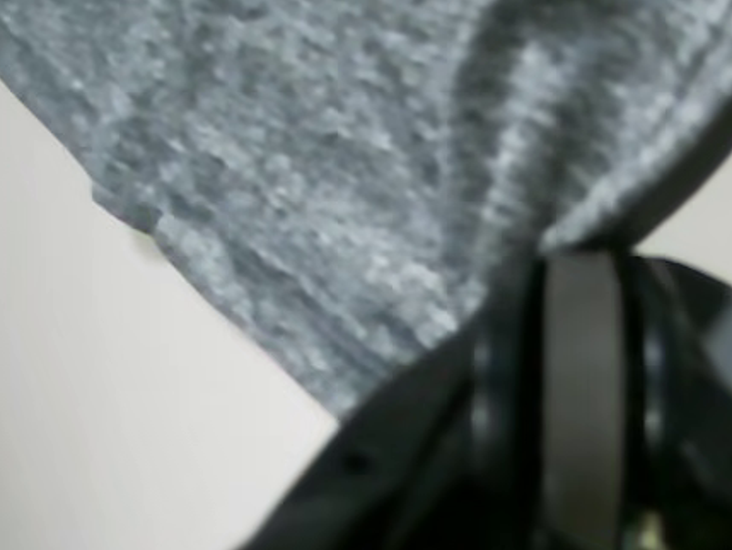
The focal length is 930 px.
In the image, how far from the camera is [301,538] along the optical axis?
0.08 m

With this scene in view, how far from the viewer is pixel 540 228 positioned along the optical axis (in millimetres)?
118

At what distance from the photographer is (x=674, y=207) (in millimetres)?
102

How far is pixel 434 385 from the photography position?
0.10 metres

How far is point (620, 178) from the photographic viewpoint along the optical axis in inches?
4.20

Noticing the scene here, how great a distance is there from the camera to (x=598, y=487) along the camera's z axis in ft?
0.29

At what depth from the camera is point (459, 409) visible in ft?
0.32

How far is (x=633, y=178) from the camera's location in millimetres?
105

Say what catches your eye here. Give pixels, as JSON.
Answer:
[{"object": "shirt", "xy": [352, 23]}]
